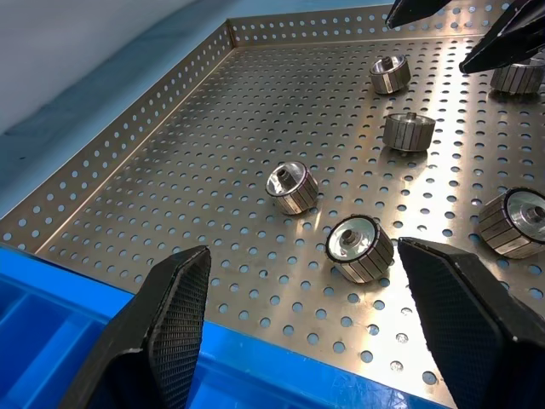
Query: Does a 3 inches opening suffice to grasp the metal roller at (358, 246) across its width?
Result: yes
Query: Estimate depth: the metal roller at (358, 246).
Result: Estimated at 20.6 centimetres.
